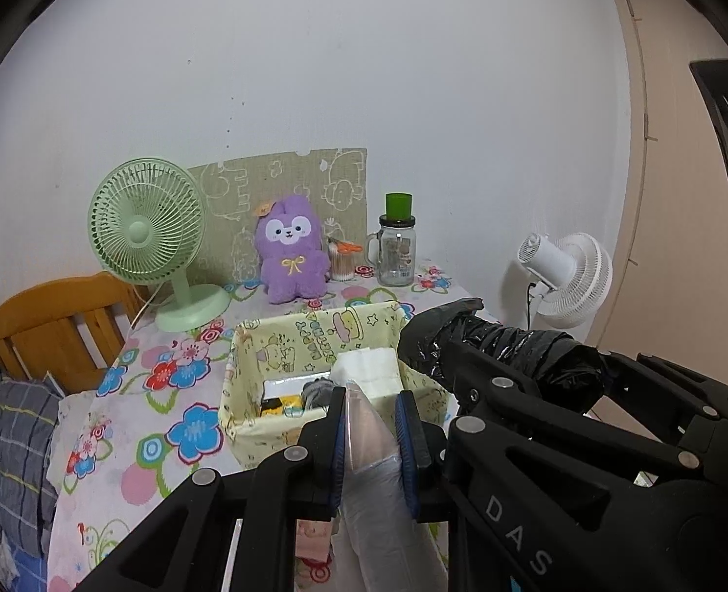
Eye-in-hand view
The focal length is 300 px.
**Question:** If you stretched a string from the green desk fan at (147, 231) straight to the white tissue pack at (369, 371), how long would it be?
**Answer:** approx. 37.9 centimeters

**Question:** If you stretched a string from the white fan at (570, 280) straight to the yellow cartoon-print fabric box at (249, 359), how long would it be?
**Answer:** approx. 77.1 centimeters

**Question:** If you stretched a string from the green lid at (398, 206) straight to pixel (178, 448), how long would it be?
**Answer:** approx. 52.9 centimeters

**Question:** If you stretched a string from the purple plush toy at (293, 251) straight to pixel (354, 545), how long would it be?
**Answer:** approx. 52.6 centimeters

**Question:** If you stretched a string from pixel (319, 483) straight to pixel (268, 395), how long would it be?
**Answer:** approx. 30.7 centimeters

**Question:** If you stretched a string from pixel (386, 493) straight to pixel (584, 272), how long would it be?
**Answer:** approx. 79.7 centimeters

